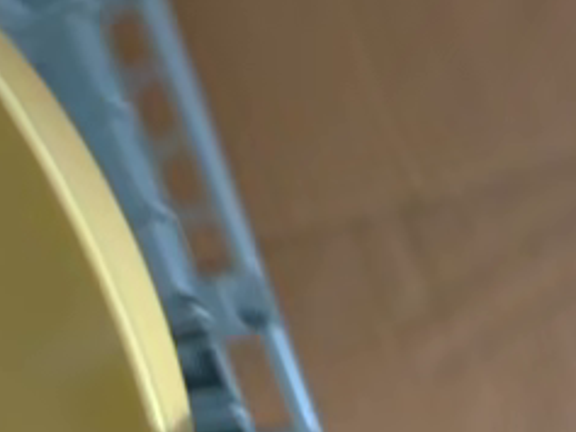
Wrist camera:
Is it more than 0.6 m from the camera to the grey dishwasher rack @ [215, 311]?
no
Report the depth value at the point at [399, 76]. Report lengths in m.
0.462 m
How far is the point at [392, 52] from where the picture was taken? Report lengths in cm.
46.0 cm
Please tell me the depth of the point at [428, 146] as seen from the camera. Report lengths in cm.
46.8 cm
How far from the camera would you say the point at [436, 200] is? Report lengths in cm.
47.4 cm
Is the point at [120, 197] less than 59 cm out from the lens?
yes
